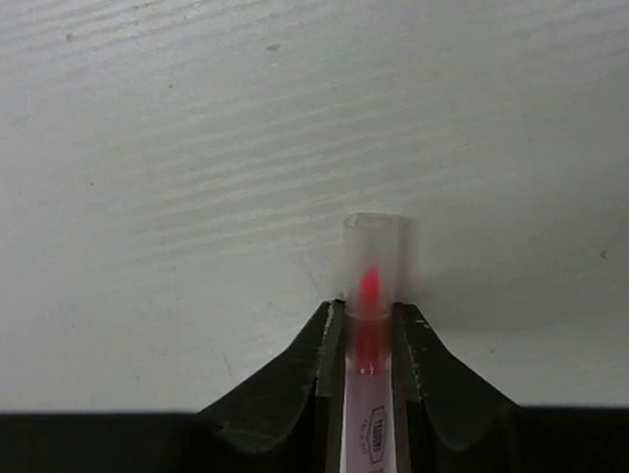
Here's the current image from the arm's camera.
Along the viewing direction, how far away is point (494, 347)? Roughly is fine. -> 15 centimeters
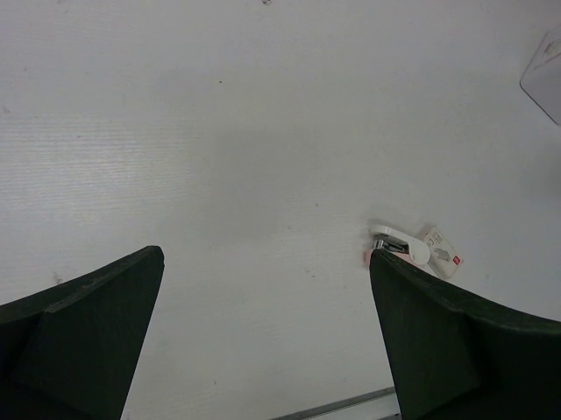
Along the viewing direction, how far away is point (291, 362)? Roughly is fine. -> 32 centimeters
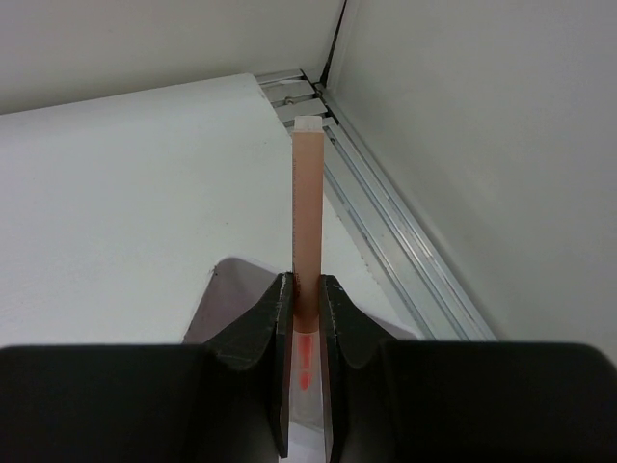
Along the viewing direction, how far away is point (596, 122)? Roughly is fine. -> 25 centimeters
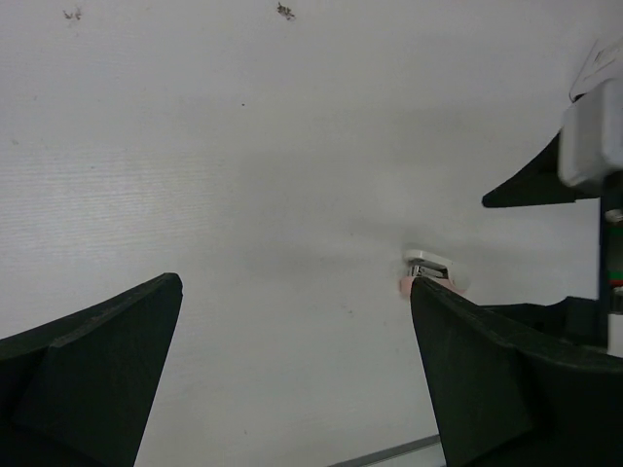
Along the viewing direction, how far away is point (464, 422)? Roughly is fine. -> 10 centimeters
